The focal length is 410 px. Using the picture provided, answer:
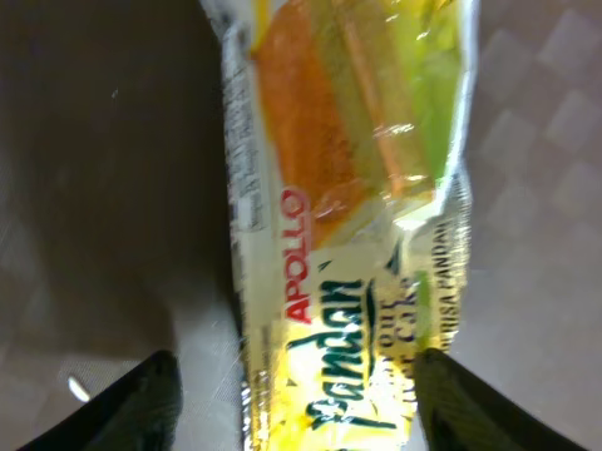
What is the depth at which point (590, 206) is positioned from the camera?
108 millimetres

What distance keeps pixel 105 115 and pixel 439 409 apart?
0.086m

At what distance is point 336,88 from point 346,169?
14 mm

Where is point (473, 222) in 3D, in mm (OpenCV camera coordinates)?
(44, -1, 103)

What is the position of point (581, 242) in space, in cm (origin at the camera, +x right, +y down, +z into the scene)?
(7.6, 0.5, 11.0)

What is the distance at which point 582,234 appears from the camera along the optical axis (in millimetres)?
110

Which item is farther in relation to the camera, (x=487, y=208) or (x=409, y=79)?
(x=487, y=208)

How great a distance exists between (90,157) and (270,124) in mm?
40

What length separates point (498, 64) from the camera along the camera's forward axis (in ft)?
0.307

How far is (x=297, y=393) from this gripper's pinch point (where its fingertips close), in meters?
0.007

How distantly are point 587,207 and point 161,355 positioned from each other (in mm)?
113

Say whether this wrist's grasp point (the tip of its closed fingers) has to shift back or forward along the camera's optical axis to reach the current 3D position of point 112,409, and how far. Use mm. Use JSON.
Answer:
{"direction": "back", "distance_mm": 29}

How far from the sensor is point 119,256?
9.1 cm

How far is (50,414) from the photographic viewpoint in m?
0.098

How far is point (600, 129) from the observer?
102mm

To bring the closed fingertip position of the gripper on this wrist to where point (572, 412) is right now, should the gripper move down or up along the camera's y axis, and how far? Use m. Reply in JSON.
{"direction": "down", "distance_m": 0.025}

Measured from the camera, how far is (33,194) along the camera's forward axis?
8.5 centimetres

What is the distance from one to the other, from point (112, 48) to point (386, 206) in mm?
62

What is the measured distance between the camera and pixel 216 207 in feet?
0.301

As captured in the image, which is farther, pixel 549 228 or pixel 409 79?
pixel 549 228

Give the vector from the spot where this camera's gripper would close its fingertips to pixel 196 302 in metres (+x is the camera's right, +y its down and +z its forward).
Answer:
(-0.022, -0.016, 0.002)

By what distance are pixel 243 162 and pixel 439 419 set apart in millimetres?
58

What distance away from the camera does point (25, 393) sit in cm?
9.6

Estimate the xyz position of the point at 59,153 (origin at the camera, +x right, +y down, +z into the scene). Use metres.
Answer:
(-0.050, -0.015, 0.083)

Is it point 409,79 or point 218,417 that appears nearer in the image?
point 409,79
